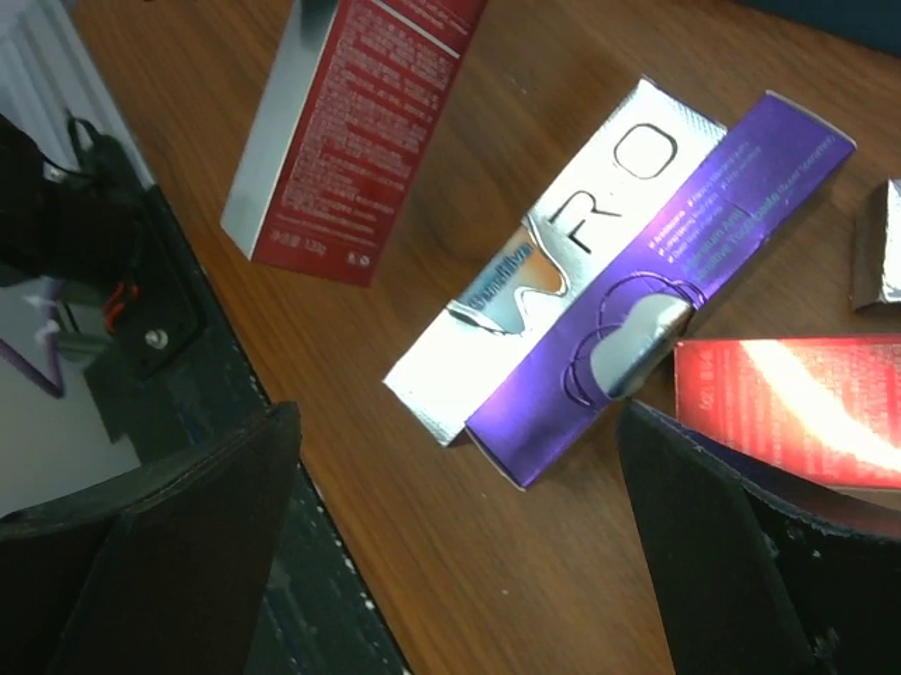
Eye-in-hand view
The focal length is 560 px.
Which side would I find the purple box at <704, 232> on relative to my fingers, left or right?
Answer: right
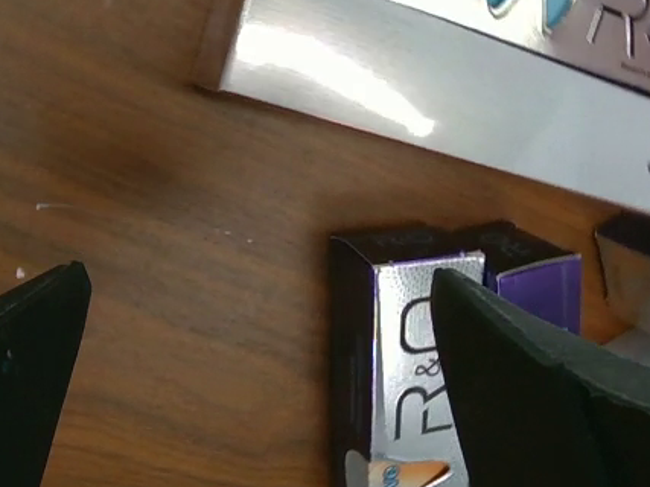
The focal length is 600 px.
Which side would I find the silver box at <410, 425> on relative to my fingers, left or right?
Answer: right
